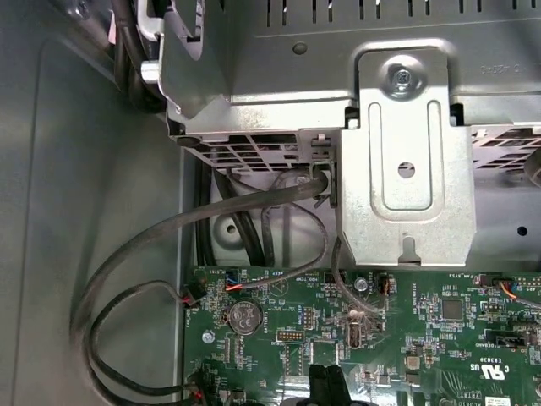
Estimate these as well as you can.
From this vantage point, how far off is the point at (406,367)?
19.4 cm

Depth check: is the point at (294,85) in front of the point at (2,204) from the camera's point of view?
no

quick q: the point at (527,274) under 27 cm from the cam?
yes

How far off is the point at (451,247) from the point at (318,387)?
7.5 cm

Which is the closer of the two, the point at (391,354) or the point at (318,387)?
the point at (318,387)

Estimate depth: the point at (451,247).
12.1 cm

